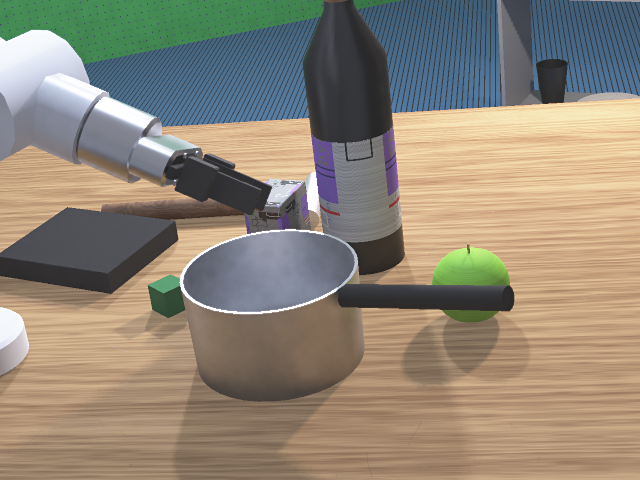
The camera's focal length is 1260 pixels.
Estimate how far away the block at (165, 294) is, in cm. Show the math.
Real span: about 4.3 cm
Edge pixels: (162, 278), (170, 316)
Span in the image = sqrt((170 - 162)^2 + (316 - 278)^2) = 39 px
Depth = focal length * real span / span in the image = 1260 * 4.3 / 39 = 138.9 cm
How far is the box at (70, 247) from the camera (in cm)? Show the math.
Real span: about 17.1 cm
Edge pixels: (17, 241), (155, 258)
Span in the image = sqrt((155 - 17)^2 + (258 - 241)^2) = 139 px
Depth = focal length * real span / span in the image = 1260 * 17.1 / 139 = 155.0 cm
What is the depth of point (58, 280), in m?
1.42
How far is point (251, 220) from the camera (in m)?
1.34
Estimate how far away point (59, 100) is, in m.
0.98
